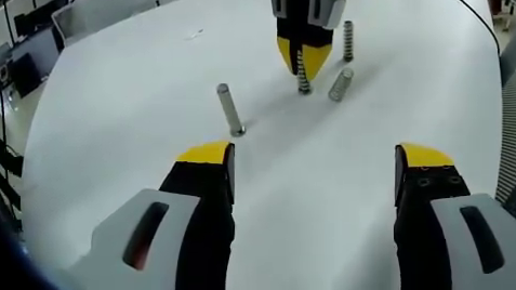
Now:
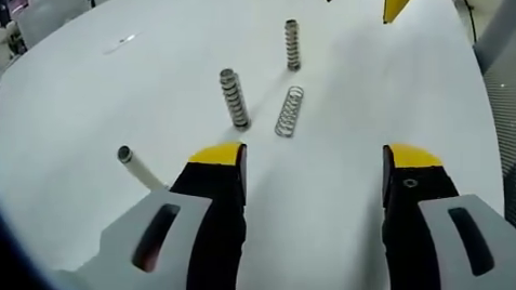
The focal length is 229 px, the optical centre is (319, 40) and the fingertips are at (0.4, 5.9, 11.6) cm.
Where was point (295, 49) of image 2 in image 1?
[350, 43]
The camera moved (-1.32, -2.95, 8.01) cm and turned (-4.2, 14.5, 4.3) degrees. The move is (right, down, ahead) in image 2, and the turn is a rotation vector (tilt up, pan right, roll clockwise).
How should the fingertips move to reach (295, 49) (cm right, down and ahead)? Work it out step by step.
In image 1: (350, 43)
Lens distortion: small
Corrected for the turn = (350, 43) rotated by (4.2, -14.5, -4.3) degrees = (291, 26)
Shift in y = 26 − 49 = -23 px
Pixels from centre = 26 − 40 = -14 px
Depth = (focal length × move down − pixels from centre × move ahead) / shift = (229 × (-2.95) − (-14) × 8.01) / (-23) = (-675.55 − (-112.14)) / (-23) = -563.41 / (-23) = 24.5 cm
Right of the camera = (x − centre x) × depth / focal length = (295 − 319) × 24.5 / 229 = -2.6 cm
Down from the camera = (y − centre y) × depth / focal length = (49 − 40) × 24.5 / 229 = 1.0 cm
Offset = (right, down, depth) − fingertips = (-2.6, 1.0, 24.5) − (0.4, 5.9, 11.6) = (-3.0, -4.9, 12.9) cm
If I closed now, would that point be between the fingertips? no
